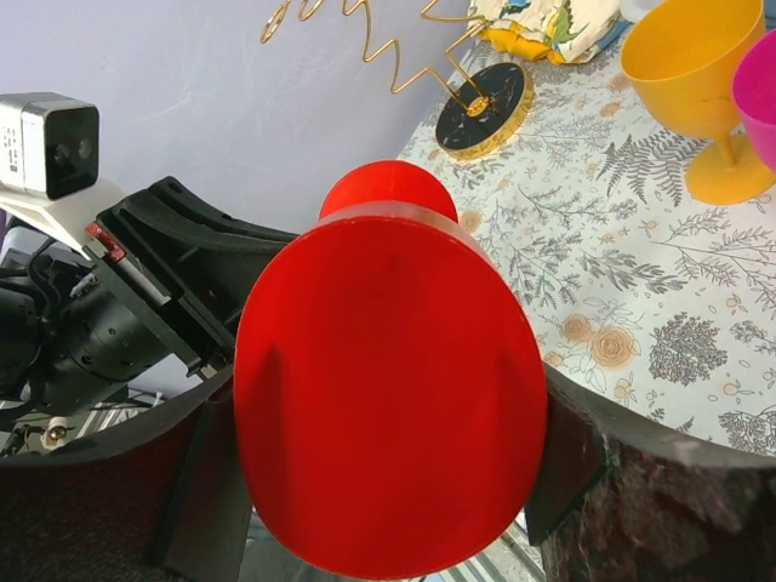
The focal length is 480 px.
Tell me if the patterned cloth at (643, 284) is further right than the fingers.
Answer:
yep
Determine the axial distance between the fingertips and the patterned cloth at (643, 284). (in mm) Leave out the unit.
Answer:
209
